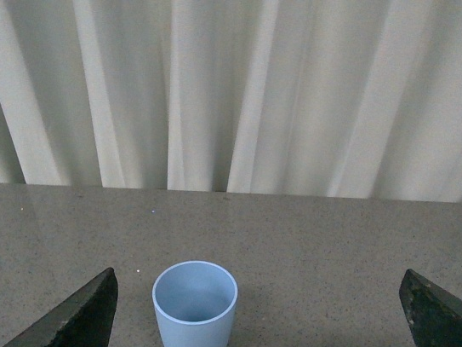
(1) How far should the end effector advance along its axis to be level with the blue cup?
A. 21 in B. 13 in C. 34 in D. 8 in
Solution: D
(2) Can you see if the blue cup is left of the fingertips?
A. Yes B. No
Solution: A
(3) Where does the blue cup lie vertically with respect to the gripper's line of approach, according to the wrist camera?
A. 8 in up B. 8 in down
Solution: B
